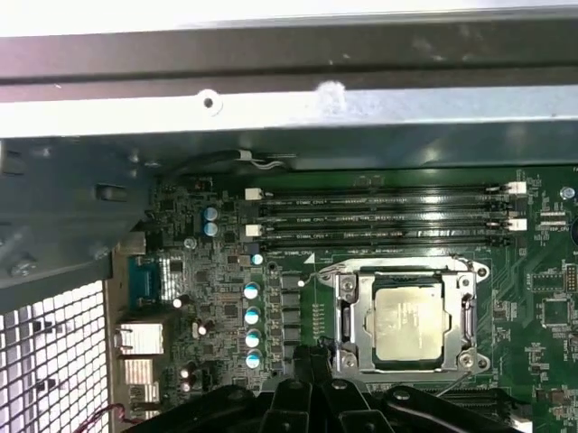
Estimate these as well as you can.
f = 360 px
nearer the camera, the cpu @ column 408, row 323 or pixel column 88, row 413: pixel column 88, row 413
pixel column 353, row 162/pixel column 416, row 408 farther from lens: pixel column 353, row 162
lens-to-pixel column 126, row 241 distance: 19 cm
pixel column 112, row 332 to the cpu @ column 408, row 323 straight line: 17 cm
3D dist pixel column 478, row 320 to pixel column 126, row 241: 21 cm
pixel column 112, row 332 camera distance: 19 cm
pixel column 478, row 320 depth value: 22 cm
